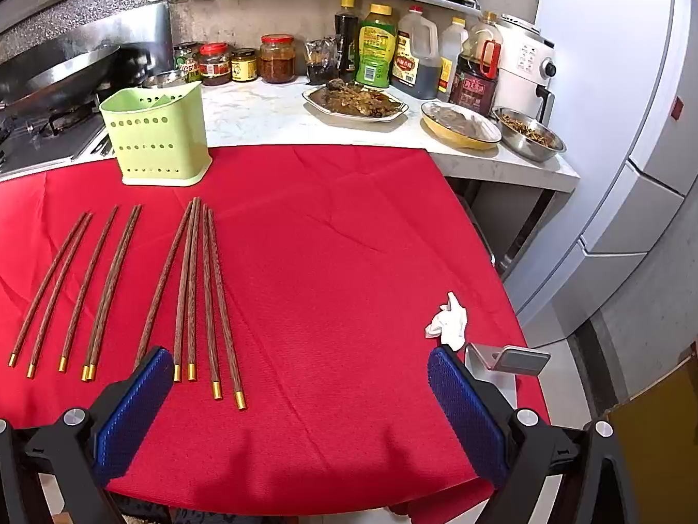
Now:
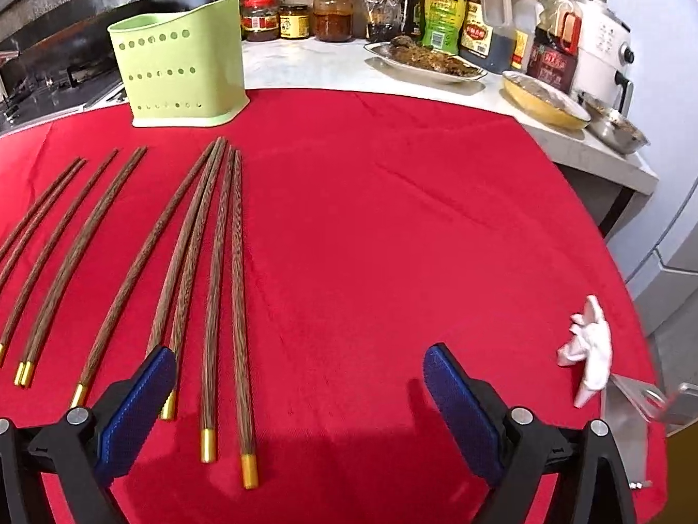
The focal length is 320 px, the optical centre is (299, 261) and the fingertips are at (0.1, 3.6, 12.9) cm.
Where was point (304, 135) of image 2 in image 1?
[255, 192]
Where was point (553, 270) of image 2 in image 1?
[438, 279]
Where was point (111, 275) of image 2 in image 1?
[139, 306]
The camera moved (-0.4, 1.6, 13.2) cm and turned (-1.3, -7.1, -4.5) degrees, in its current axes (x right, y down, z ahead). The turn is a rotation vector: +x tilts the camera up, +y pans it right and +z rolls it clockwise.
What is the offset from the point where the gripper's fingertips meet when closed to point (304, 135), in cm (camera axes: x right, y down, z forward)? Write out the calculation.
Same point in image 1: (255, 192)
Lens distortion: too large to triangulate
Depth ~ 28.8 cm
Right of the camera ~ 0.4 cm
Down from the camera ~ -12.0 cm
Offset = (right, down, depth) - fingertips = (0.4, -12.0, 28.8) - (0.1, 3.6, 12.9) = (0.3, -15.6, 15.9) cm
Would the fingertips close on that exact spot? no
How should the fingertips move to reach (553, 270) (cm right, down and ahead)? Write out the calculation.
Same point in image 1: (438, 279)
Lens distortion: too large to triangulate
Depth ~ 18.4 cm
Right of the camera ~ 19.1 cm
Down from the camera ~ 0.7 cm
Offset = (right, down, depth) - fingertips = (19.1, 0.7, 18.4) - (0.1, 3.6, 12.9) = (19.0, -2.9, 5.5) cm
Would the fingertips close on that exact spot? no
